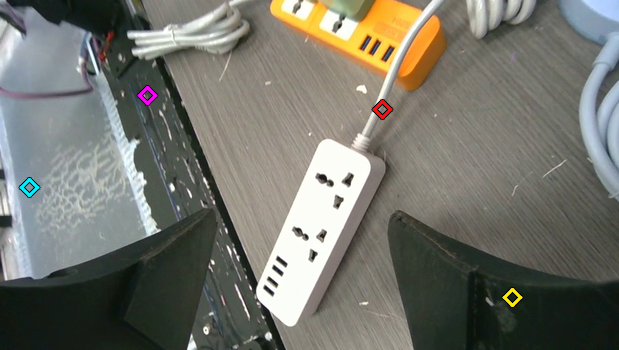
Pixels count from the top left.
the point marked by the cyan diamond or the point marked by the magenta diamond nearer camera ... The point marked by the magenta diamond.
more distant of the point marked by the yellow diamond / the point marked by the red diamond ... The point marked by the red diamond.
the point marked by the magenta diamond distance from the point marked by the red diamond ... 34.6 cm.
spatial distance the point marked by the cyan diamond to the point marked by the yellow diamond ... 80.2 cm.
